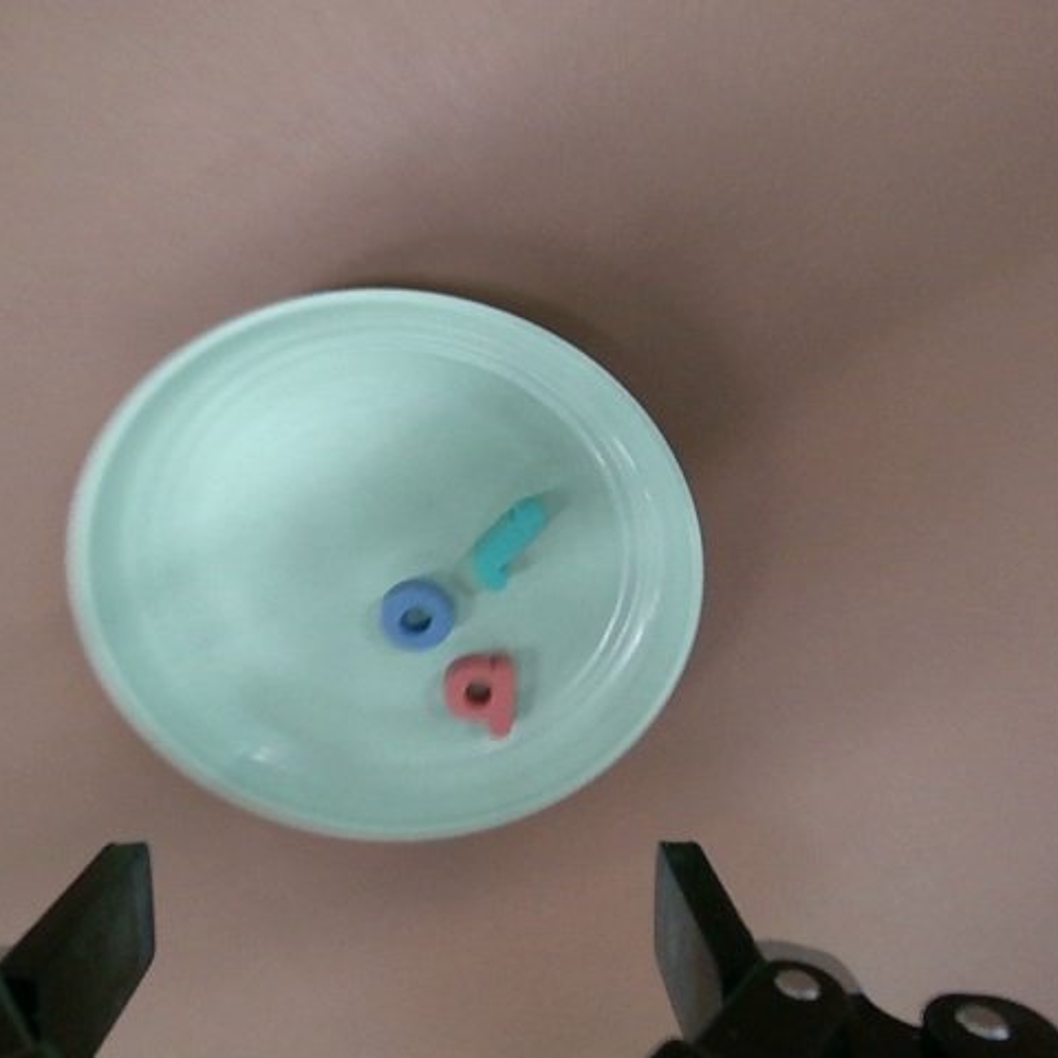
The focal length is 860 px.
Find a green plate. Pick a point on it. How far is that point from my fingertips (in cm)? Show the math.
Where the fingertips would meet: at (407, 861), depth ≈ 16.4 cm
Green plate: at (190, 552), depth ≈ 28.4 cm
Forward = object depth - fingertip depth = 28.4 - 16.4 = 12.0 cm
Right of the fingertips ≈ -7.9 cm
Down from the fingertips ≈ -5.8 cm
Distance = √(forward² + right² + down²) = √(12.0² + (-7.9)² + (-5.8)²) = 15.5 cm
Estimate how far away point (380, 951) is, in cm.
37.4
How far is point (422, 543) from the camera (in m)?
0.285
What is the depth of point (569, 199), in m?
0.245
